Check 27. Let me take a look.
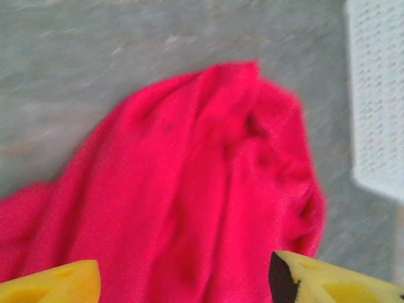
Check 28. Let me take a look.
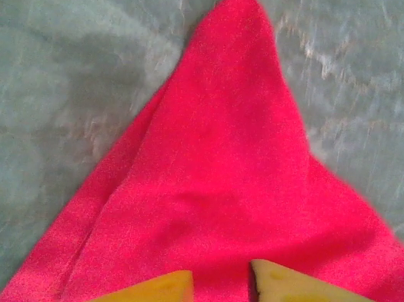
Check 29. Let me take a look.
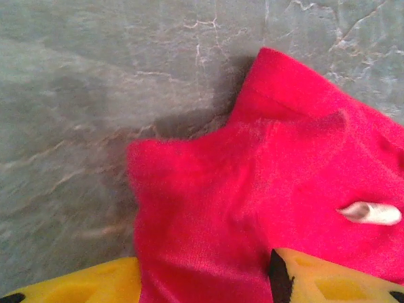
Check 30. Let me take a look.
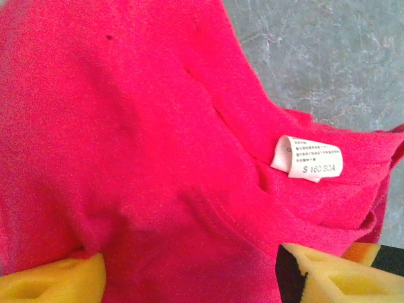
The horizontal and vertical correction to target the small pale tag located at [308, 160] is 5.7 centimeters right and 1.7 centimeters up.
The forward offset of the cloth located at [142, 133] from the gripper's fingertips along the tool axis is 2.5 centimeters.
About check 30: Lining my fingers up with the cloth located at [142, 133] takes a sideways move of 1.8 centimeters left.
